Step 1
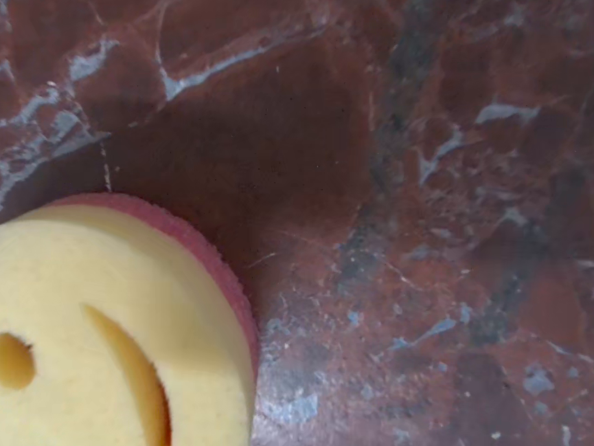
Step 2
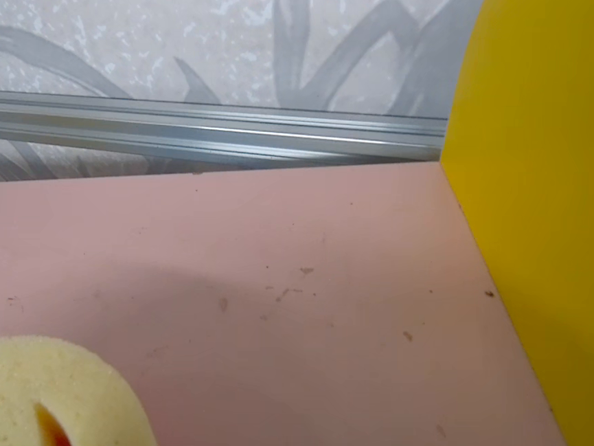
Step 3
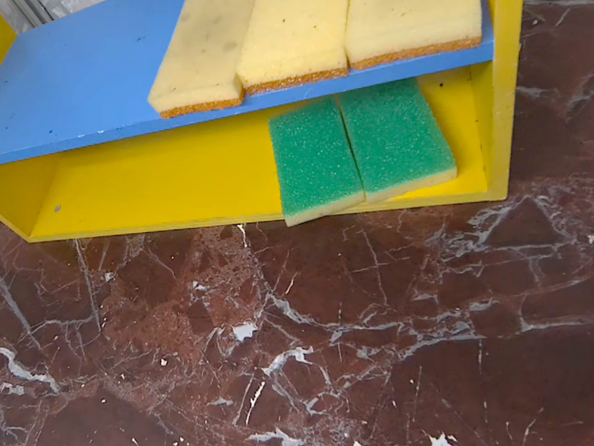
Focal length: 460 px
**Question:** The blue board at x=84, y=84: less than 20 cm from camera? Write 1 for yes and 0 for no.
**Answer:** 0

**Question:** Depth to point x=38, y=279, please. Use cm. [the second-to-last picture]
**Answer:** 20.1

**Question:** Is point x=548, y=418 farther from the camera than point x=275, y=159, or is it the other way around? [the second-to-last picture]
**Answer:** point x=275, y=159

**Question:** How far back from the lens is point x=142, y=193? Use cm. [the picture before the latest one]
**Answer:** 24.7

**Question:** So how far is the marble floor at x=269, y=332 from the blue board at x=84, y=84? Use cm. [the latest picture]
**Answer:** 27.2

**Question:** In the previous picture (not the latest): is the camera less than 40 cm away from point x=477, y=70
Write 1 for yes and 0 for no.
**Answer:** 1

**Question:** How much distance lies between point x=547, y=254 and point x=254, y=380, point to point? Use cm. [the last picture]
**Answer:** 22.5

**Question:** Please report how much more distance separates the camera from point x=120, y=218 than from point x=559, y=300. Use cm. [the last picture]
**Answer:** 14.1

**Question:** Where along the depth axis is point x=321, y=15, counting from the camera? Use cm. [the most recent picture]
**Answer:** 30.6

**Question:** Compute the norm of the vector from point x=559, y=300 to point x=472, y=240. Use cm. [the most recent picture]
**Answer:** 6.5

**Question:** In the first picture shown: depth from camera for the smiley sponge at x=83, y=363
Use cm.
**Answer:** 11.4

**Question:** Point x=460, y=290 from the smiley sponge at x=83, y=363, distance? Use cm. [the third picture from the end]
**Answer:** 10.9

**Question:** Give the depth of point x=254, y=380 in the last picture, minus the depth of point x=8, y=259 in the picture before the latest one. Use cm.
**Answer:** 16.0

